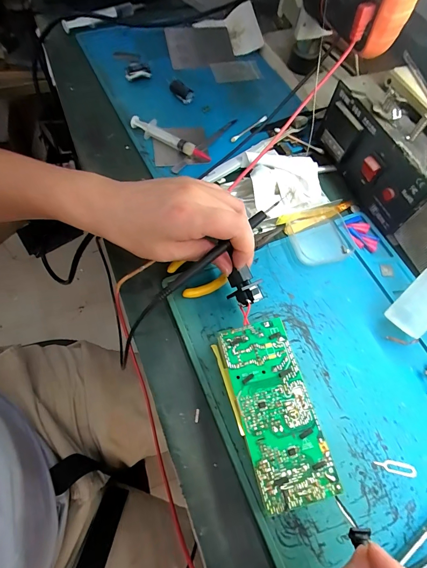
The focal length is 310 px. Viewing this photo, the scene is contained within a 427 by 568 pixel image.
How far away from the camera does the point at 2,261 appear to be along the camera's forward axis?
1092 mm

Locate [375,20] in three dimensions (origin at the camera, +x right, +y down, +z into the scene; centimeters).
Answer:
(12.7, -20.8, 24.7)

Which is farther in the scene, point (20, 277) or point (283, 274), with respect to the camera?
point (20, 277)

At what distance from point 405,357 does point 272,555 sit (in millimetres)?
197

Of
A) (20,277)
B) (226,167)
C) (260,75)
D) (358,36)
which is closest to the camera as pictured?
(358,36)

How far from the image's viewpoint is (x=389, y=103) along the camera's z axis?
0.303 meters

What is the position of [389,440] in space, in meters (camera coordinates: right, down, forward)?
(0.145, 0.129, 0.260)

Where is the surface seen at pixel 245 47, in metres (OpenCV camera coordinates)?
(0.048, -0.358, 0.475)

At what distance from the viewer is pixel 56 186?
0.260 m

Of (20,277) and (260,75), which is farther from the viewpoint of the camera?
(20,277)

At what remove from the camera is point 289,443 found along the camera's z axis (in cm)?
23.1

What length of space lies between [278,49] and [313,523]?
0.581m

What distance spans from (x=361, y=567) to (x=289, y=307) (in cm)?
19.0

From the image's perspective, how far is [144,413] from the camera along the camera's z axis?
0.436 metres

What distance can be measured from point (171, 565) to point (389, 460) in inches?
14.00

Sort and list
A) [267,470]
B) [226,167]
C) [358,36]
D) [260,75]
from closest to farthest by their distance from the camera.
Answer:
[267,470]
[358,36]
[226,167]
[260,75]

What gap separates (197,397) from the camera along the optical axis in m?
0.265

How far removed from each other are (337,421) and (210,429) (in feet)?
0.352

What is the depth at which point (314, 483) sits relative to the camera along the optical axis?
220 millimetres

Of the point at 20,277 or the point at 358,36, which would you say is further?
the point at 20,277

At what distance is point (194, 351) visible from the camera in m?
0.283

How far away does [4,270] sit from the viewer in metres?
1.092

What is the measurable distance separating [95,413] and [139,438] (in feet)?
0.228
